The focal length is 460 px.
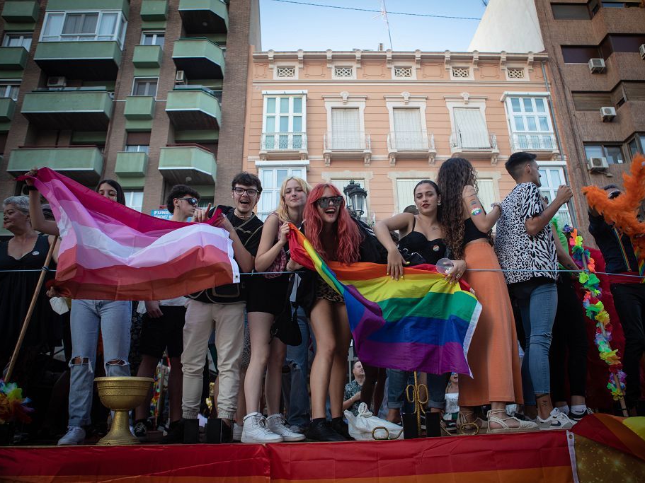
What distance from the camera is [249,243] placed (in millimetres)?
4167

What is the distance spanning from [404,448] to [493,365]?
1054mm

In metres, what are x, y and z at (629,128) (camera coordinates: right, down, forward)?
(12.19, -4.49, 17.89)

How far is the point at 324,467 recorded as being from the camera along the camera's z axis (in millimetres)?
2639

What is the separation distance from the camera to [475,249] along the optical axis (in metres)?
3.76

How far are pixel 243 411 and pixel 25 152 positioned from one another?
17.3 metres

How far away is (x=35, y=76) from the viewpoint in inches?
747

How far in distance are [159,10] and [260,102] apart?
637 cm

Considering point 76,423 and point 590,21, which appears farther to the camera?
point 590,21

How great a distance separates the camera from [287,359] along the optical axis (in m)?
4.54

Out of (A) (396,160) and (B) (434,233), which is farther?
(A) (396,160)

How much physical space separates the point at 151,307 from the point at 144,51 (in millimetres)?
17804

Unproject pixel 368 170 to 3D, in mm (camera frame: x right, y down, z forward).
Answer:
(1776, -2723, 17560)

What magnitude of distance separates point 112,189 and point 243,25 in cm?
1771

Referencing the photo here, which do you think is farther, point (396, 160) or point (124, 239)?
point (396, 160)

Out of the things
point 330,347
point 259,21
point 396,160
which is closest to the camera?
point 330,347

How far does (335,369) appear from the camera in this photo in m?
3.58

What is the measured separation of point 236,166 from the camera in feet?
57.5

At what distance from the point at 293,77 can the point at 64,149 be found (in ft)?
30.0

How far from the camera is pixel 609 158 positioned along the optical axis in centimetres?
1804

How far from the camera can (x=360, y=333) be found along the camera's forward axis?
329 centimetres

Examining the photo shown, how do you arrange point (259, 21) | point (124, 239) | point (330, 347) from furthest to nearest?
point (259, 21) > point (124, 239) > point (330, 347)

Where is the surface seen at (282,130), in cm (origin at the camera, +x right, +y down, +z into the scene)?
(-157, -434, 1788)
